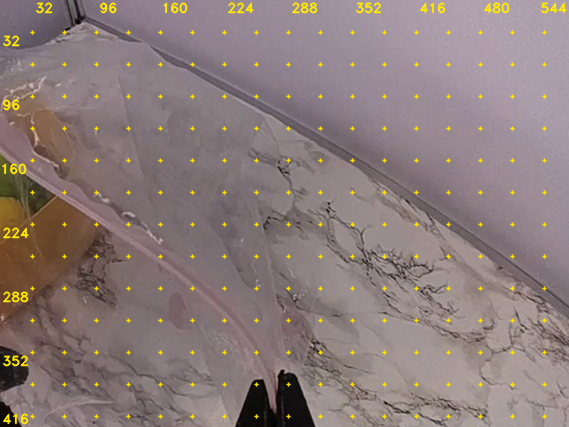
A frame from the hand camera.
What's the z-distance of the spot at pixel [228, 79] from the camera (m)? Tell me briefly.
Looks like 0.540 metres.

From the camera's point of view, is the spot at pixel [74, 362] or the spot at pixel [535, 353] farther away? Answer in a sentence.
The spot at pixel [535, 353] is farther.

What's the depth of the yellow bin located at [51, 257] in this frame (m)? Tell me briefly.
Estimated at 0.309 metres.

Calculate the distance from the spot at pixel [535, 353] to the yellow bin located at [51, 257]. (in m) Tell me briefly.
About 0.551 metres, straight-line.

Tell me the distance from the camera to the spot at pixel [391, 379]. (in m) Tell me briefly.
About 0.330 metres.

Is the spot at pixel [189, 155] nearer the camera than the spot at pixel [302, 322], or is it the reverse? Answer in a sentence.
The spot at pixel [302, 322] sits closer.

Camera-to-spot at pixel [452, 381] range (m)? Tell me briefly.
Approximately 0.332 metres.

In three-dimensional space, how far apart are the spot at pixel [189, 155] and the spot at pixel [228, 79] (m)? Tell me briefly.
0.179 metres or so.

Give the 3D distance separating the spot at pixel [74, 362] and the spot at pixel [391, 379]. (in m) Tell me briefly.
Close to 0.315 metres.

